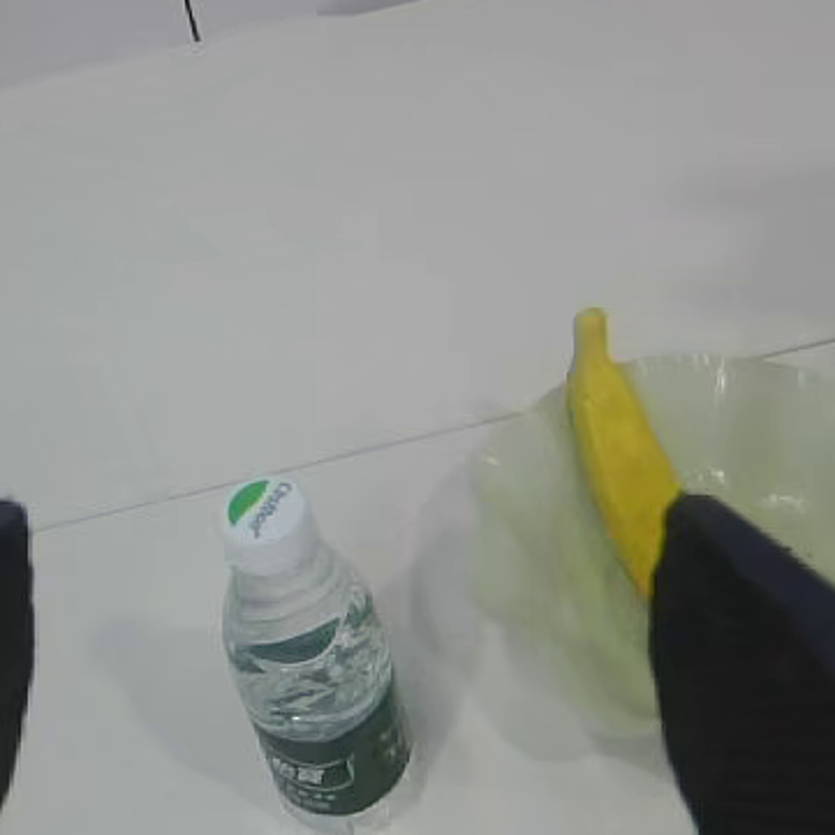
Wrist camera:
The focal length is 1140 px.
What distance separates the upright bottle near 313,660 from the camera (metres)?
about 0.405 metres

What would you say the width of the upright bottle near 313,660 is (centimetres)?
about 5.9 centimetres

